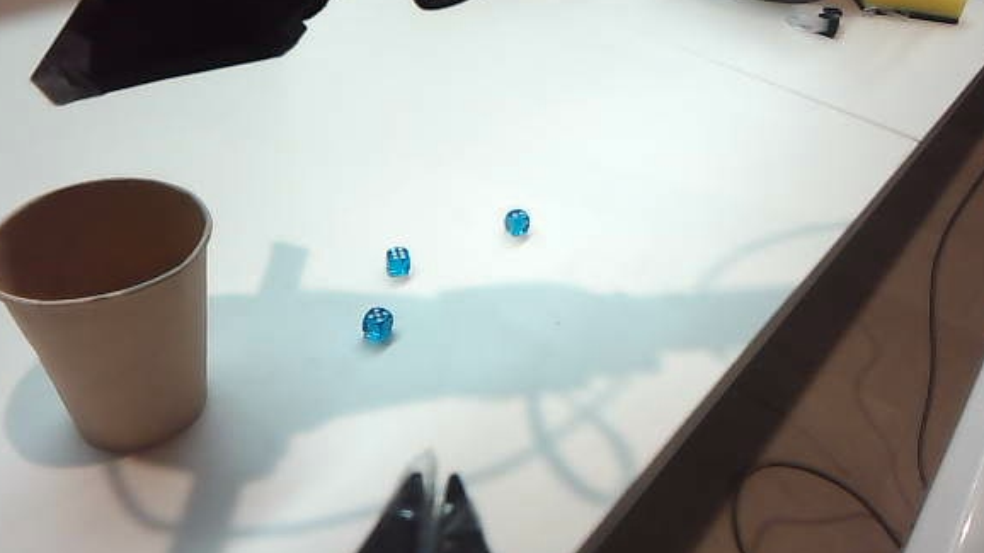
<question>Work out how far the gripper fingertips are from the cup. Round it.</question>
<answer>21 cm</answer>
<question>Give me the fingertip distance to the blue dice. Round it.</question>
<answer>33 cm</answer>
